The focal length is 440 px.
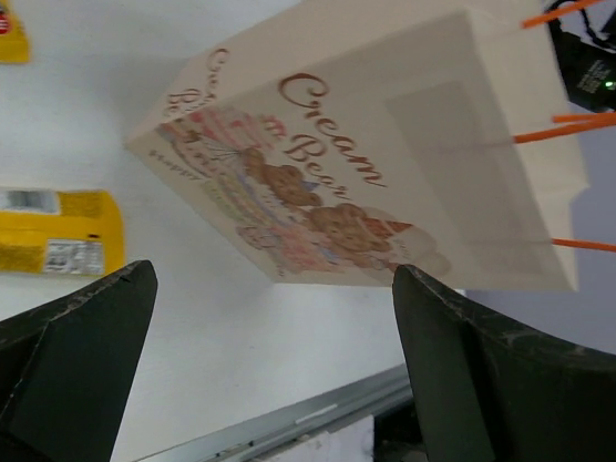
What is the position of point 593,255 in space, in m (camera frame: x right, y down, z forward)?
(0.480, 0.041, 0.750)

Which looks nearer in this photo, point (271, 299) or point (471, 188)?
point (471, 188)

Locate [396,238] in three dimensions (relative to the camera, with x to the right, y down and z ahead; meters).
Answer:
(0.060, 0.005, 0.300)

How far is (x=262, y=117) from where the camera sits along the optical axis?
0.253 metres

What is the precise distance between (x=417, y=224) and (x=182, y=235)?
20.2cm

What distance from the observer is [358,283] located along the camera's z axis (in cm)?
38.2

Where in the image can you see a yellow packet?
(19, 232)

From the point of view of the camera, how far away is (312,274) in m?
0.405

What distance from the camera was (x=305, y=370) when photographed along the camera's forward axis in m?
0.484

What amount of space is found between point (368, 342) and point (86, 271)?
38.6 cm

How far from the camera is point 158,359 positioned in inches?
13.83

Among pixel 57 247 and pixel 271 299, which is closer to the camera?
pixel 57 247

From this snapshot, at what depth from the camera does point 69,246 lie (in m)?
0.280

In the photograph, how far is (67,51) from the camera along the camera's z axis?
30.6 centimetres

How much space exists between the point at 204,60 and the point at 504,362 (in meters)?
0.344

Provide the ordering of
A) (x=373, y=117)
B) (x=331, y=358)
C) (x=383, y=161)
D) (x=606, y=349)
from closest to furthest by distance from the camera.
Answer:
(x=373, y=117)
(x=383, y=161)
(x=331, y=358)
(x=606, y=349)

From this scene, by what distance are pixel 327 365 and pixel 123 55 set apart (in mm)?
385

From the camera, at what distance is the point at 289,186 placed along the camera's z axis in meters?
0.300
